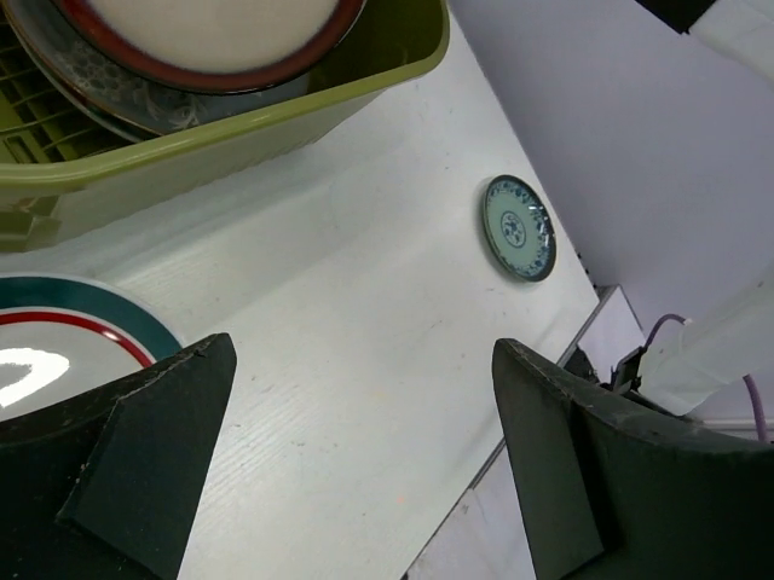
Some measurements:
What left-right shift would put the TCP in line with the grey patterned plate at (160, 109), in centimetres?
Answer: 14.3 cm left
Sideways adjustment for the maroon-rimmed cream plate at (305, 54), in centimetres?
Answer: 4.7 cm left
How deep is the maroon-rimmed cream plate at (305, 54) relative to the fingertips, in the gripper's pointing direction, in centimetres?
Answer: 25.7 cm
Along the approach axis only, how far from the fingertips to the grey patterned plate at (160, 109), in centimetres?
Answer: 21.4 cm
